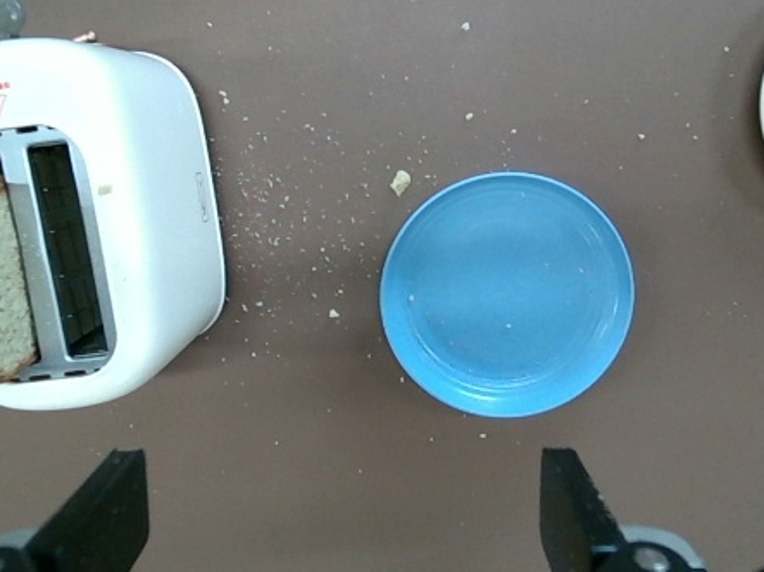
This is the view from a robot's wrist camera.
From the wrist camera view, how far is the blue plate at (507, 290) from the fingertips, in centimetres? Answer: 39.4 cm
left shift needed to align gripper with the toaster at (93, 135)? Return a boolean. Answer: true
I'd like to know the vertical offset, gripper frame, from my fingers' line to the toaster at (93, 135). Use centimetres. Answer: 8.6 cm up
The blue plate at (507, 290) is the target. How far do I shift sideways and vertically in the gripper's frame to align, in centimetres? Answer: 10.6 cm right / 3.6 cm down
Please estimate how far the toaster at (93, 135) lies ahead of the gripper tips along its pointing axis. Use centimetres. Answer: 22.1 cm
